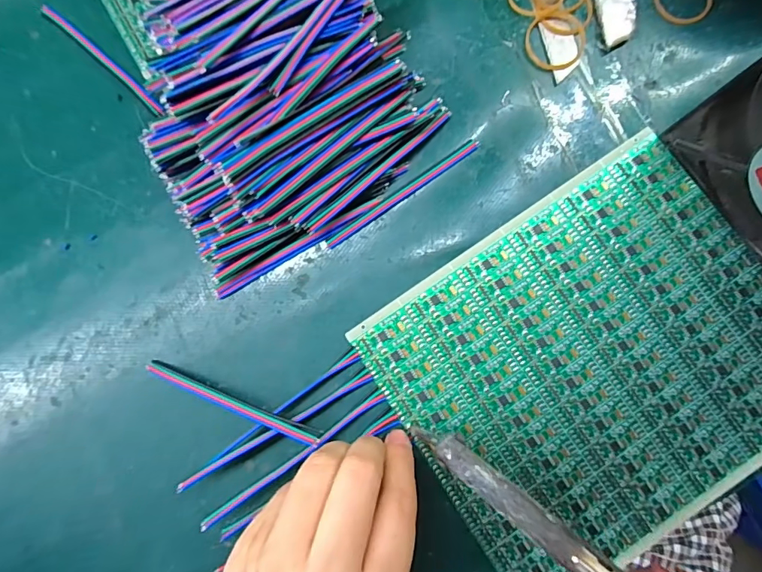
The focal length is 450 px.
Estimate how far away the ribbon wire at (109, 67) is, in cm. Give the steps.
Edges: (42, 5), (163, 114)
Real size ≈ 9.2 cm
Size in the image = √((163 − 42)² + (114 − 5)²) = 163 px
Distance from the camera = focal length × real size ÷ size in the image = 450 × 9.2 ÷ 163 = 25.4 cm
